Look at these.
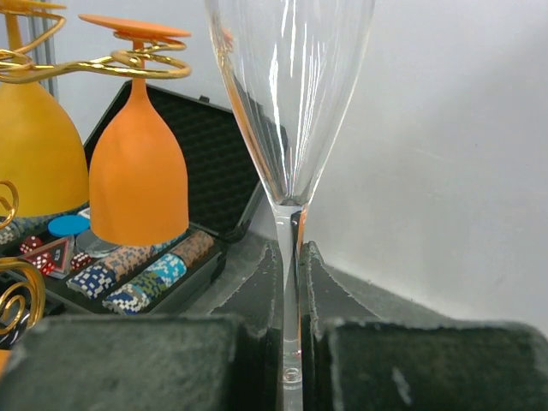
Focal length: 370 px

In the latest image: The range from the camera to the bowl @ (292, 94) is 12 centimeters.
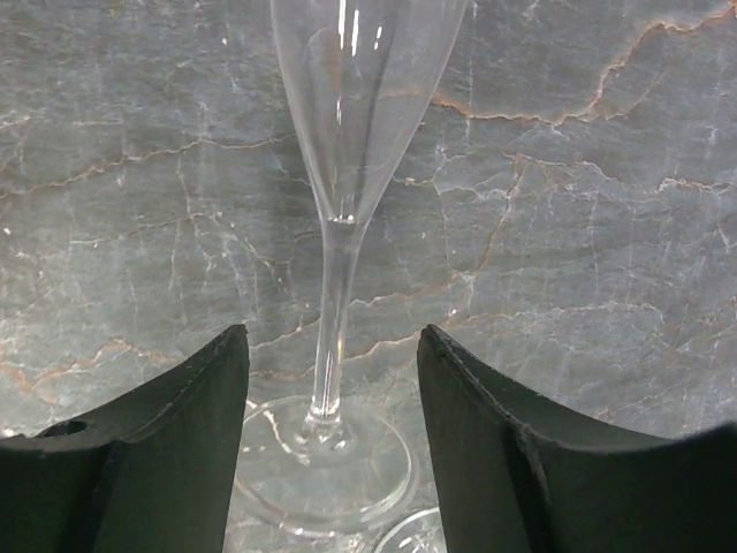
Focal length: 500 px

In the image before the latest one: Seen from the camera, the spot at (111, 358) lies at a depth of 3 centimeters.
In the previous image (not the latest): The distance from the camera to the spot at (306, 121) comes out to 12 centimeters.
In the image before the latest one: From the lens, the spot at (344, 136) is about 60 centimeters away.
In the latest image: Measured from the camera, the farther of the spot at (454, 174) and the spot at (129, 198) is the spot at (454, 174).
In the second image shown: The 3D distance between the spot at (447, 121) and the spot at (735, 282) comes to 17 centimeters.
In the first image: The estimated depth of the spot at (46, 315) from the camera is 41 centimeters.
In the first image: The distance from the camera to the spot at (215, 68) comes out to 66 centimeters.
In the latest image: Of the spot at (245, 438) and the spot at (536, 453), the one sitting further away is the spot at (245, 438).
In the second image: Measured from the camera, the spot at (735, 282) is 24 centimeters away.
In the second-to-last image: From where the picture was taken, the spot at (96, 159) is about 30 centimeters away.
